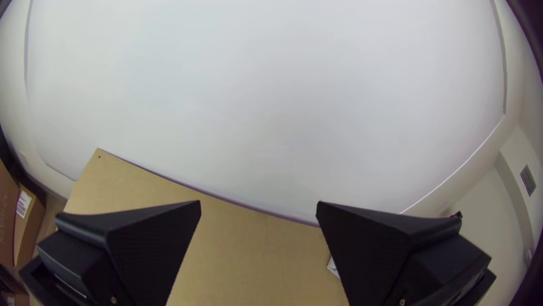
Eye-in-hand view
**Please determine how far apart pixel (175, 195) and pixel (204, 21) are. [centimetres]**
45.4 centimetres

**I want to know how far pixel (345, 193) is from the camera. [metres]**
0.672 metres

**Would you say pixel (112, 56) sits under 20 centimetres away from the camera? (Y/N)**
N

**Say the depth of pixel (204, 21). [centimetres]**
26.3 centimetres

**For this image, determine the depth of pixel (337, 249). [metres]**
0.082 metres

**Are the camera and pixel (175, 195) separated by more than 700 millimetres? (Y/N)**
N

